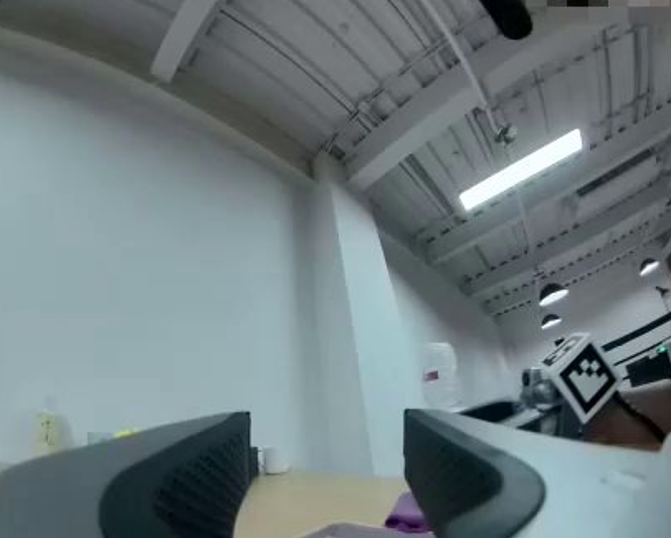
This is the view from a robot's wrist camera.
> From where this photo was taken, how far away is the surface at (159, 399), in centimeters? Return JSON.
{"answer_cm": 67.2}
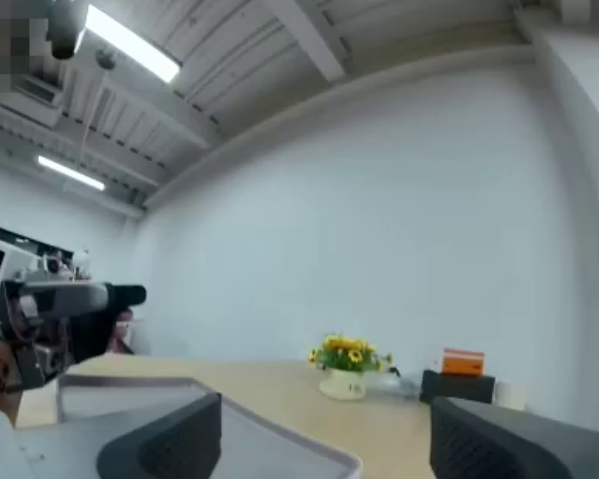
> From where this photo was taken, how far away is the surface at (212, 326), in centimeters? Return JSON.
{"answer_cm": 162.6}
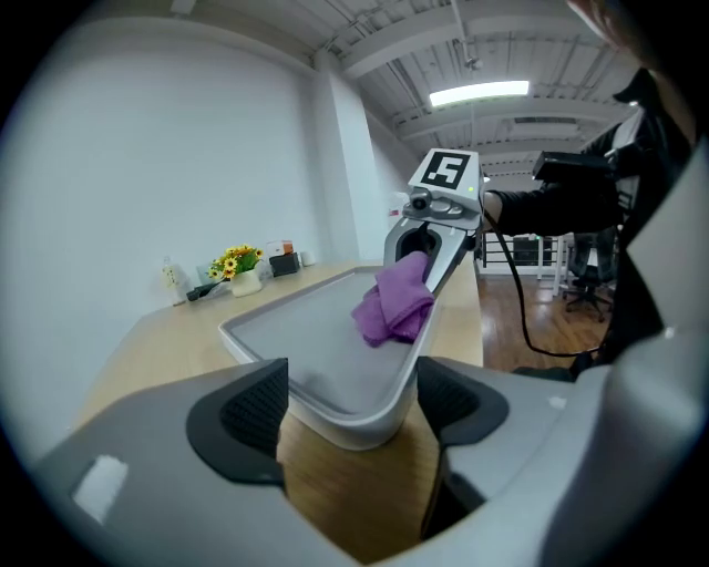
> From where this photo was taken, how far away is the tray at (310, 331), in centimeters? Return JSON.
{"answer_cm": 20.0}
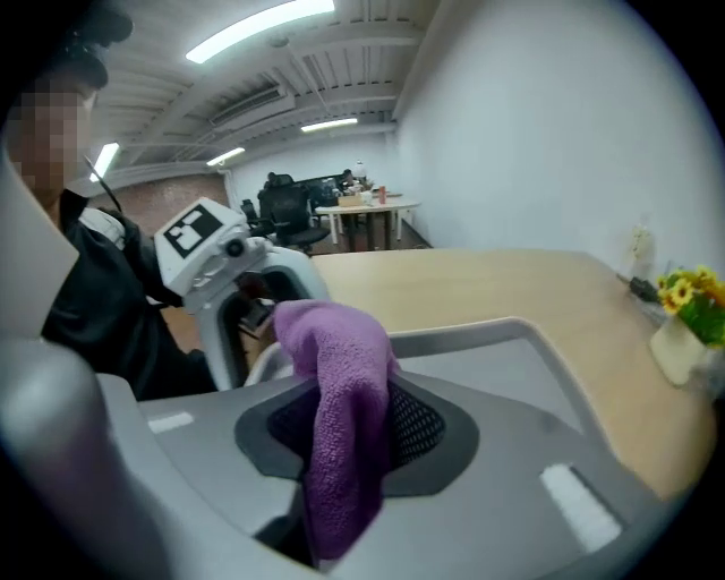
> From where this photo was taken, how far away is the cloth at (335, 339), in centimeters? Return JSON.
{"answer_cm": 9.0}
